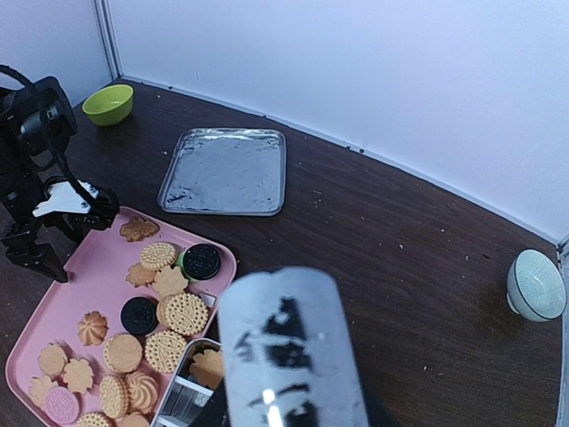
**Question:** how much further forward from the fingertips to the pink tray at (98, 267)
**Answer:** ~21.9cm

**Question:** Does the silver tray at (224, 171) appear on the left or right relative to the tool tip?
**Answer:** Left

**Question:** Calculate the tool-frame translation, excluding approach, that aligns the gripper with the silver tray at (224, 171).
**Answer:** 10.5cm left, then 4.3cm down

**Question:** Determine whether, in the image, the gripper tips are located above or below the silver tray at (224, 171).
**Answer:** Below

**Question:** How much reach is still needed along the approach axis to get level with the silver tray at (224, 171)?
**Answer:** ~39.0cm

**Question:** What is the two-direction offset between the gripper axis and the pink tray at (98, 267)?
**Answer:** 25.5cm left, then 11.8cm down

